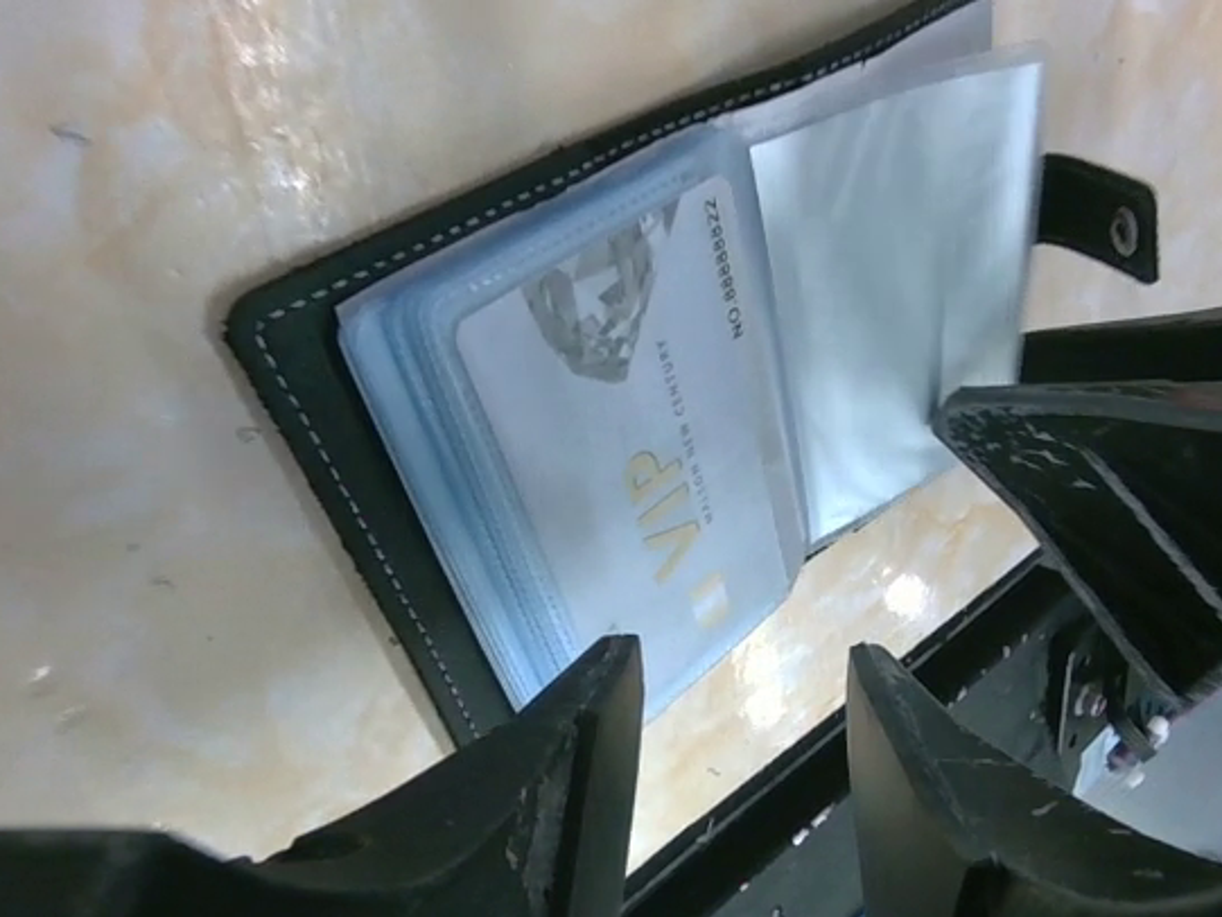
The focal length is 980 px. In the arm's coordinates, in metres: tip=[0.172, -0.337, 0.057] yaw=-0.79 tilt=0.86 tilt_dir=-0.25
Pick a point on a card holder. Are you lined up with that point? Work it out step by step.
Card holder: at (285, 333)
Going straight down, the gripper lands at: (605, 593)
Error right in the image ≈ -0.043 m
Error up in the image ≈ 0.052 m
Image right, in the arm's axes = (cos(yaw), sin(yaw)) = (cos(-0.79), sin(-0.79)) = (0.704, -0.710)
Image up, in the arm's axes = (-sin(yaw), cos(yaw)) = (0.710, 0.704)
Move = error right × image right + error up × image up = -0.043 × (0.704, -0.710) + 0.052 × (0.710, 0.704) = (0.007, 0.067) m
New position = tip + move = (0.172, -0.337) + (0.007, 0.067) = (0.179, -0.270) m
Distance to move = √(0.007² + 0.067²) = 0.067 m
Lined up (within 0.02 m)? 0.067 ≥ 0.02, so no
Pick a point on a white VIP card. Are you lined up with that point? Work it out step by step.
White VIP card: at (617, 360)
Going straight down, the gripper lands at: (605, 593)
Error right in the image ≈ 0.005 m
Error up in the image ≈ 0.040 m
Image right, in the arm's axes = (cos(yaw), sin(yaw)) = (cos(-0.79), sin(-0.79)) = (0.704, -0.710)
Image up, in the arm's axes = (-sin(yaw), cos(yaw)) = (0.710, 0.704)
Move = error right × image right + error up × image up = 0.005 × (0.704, -0.710) + 0.040 × (0.710, 0.704) = (0.032, 0.025) m
New position = tip + move = (0.172, -0.337) + (0.032, 0.025) = (0.204, -0.312) m
Distance to move = √(0.032² + 0.025²) = 0.041 m
Lined up (within 0.02 m)? 0.041 ≥ 0.02, so no
